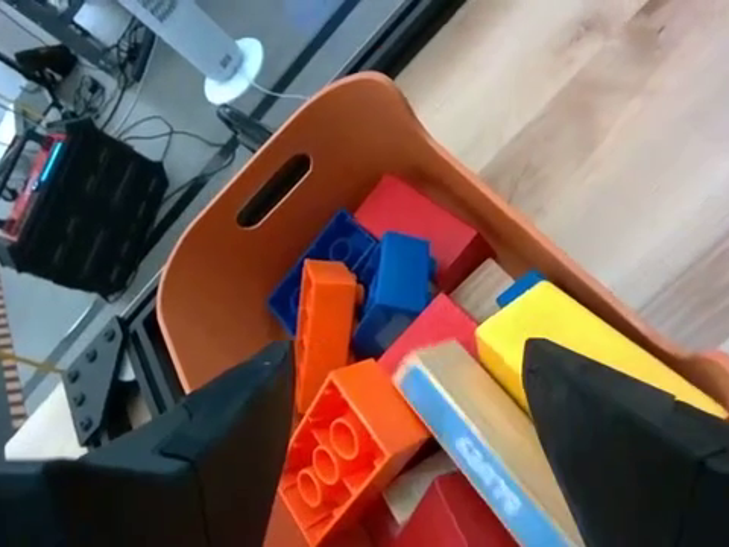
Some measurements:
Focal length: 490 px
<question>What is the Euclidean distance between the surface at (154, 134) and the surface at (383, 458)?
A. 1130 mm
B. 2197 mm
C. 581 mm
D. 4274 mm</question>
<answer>B</answer>
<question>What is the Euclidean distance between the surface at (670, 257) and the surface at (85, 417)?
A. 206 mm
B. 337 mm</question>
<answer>B</answer>
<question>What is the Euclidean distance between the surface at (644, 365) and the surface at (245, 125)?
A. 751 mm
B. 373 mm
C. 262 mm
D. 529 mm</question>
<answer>C</answer>
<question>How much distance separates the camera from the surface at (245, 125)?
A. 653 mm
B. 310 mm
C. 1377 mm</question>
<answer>B</answer>
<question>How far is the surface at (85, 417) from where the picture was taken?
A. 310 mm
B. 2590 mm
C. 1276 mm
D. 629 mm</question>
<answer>A</answer>
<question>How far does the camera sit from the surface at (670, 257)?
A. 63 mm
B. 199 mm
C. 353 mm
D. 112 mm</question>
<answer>B</answer>
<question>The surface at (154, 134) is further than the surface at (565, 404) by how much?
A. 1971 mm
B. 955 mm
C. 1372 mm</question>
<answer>A</answer>
